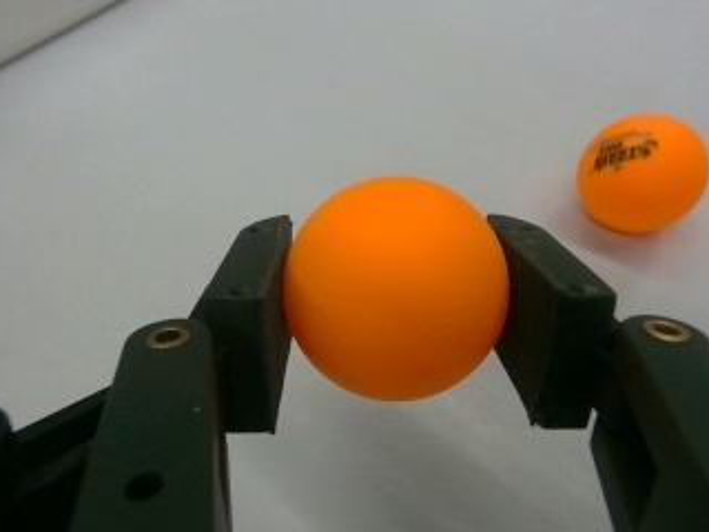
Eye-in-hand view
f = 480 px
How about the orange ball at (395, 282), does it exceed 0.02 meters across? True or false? True.
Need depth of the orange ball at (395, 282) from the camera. Approx. 0.075 meters.
